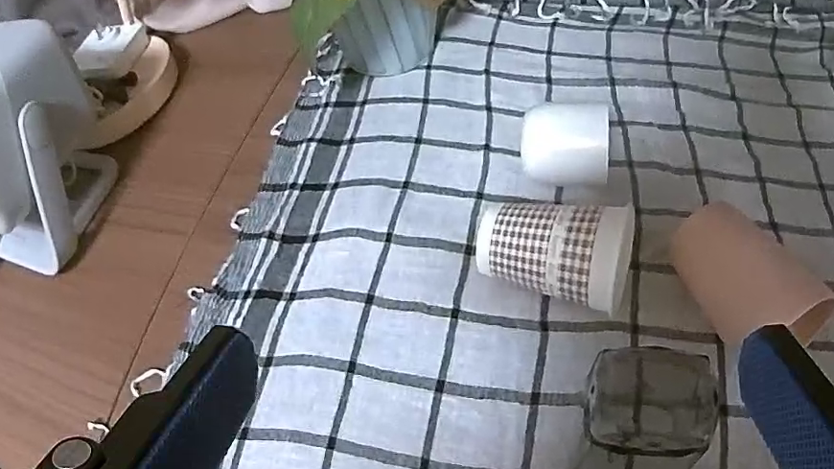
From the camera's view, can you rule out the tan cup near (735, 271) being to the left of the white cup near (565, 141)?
yes

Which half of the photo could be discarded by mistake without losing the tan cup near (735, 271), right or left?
left

